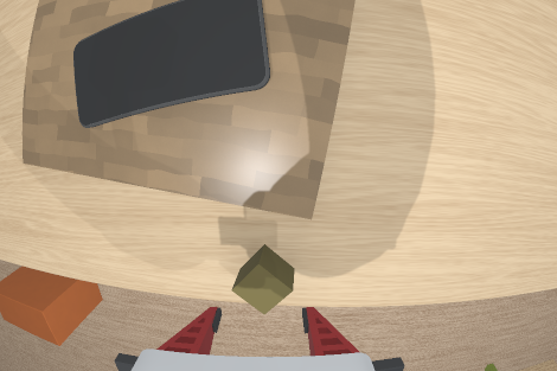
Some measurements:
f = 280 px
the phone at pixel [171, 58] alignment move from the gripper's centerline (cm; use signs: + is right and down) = -6, -14
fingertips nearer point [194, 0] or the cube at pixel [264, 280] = cube at pixel [264, 280]
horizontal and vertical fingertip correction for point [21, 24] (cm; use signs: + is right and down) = -24, -22
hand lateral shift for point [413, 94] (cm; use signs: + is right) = 9
